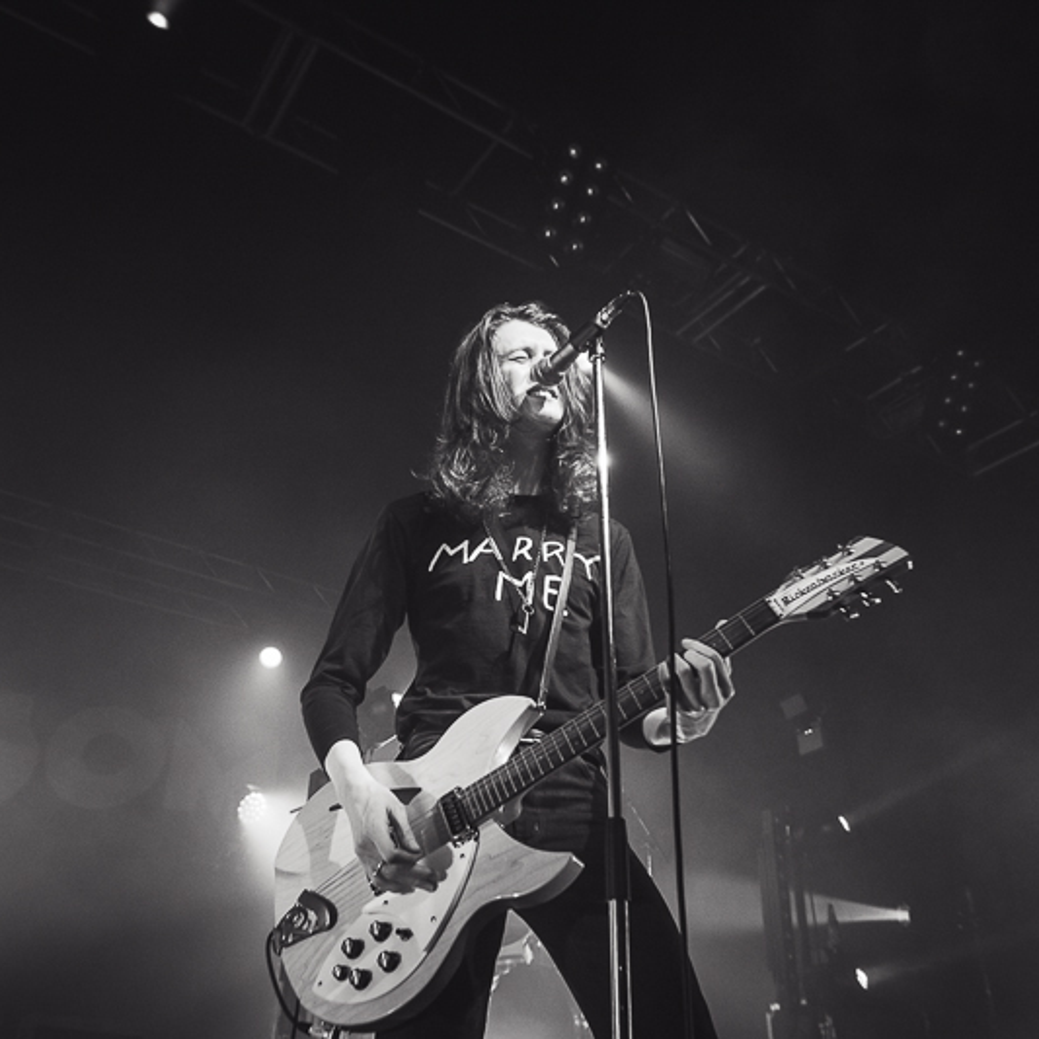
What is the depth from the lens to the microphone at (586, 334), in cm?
227.0
